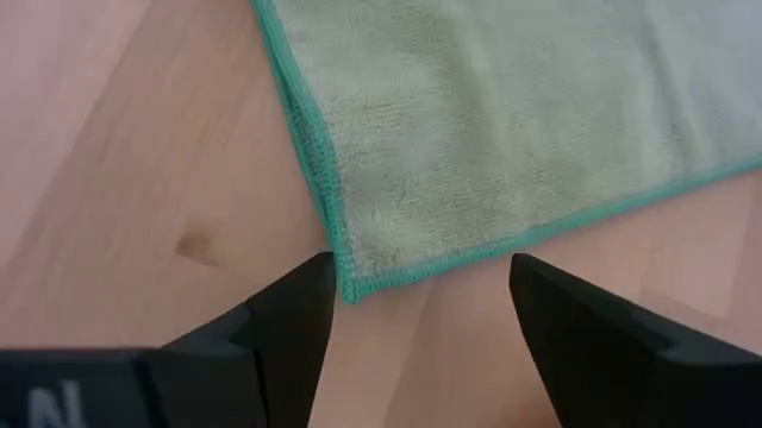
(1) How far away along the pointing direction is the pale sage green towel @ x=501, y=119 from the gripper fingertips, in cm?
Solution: Roughly 7.6 centimetres ahead of the tips.
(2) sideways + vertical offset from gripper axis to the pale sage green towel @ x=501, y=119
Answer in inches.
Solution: Move the gripper 1.7 inches to the right and 1.3 inches up.
